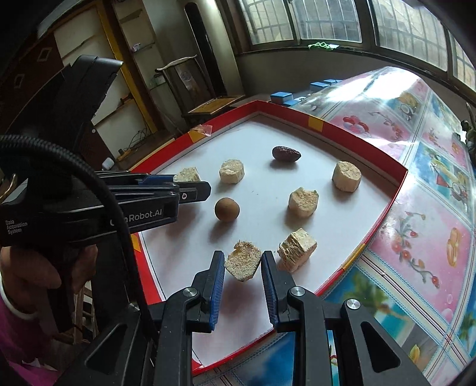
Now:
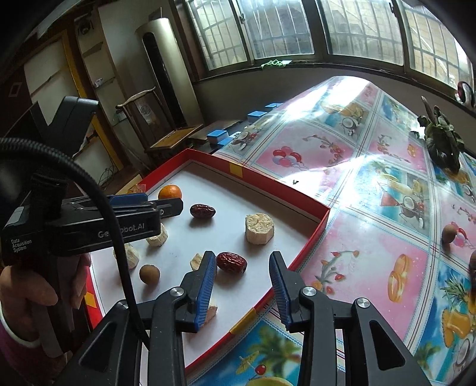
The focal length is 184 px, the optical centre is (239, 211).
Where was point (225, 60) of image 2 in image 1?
[269, 36]
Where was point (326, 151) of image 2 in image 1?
[389, 128]
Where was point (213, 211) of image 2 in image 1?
[298, 155]
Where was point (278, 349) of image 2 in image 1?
[370, 298]
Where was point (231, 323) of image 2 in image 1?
[327, 267]
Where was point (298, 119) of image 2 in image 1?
[362, 95]
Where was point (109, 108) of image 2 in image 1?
[146, 72]
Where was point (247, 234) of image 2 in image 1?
[337, 179]
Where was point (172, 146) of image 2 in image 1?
[213, 112]
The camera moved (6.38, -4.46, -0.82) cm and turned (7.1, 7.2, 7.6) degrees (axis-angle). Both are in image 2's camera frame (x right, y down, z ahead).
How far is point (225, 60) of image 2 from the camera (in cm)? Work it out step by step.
In image 1: (269, 36)
Lens distortion: too large to triangulate
Depth by eye: about 144.9 cm
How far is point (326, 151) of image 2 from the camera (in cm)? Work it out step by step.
In image 1: (389, 128)
Lens distortion: too large to triangulate
Depth by eye: about 26.3 cm
